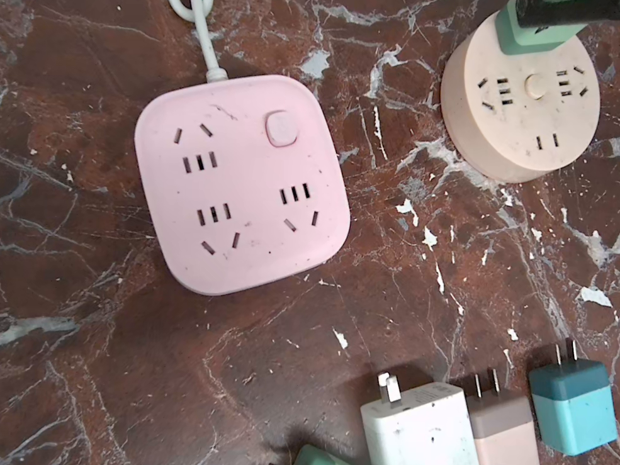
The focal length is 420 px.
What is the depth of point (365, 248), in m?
0.259
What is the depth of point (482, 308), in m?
0.276
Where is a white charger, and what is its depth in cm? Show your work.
Pixel: (418, 425)
Edge pixels: (371, 458), (473, 437)
Apparent span = √((473 − 371)² + (458 − 437)²) = 104 px
Real span ≈ 5.6 cm
Depth = focal length × real span ÷ apparent span = 420 × 5.6 ÷ 104 = 22.6 cm
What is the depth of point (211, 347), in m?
0.230
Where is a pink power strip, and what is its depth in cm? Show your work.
Pixel: (233, 141)
Edge pixels: (216, 82), (269, 282)
Apparent span = √((269 − 216)² + (282 − 82)²) = 207 px
Real span ≈ 9.8 cm
Depth = focal length × real span ÷ apparent span = 420 × 9.8 ÷ 207 = 19.9 cm
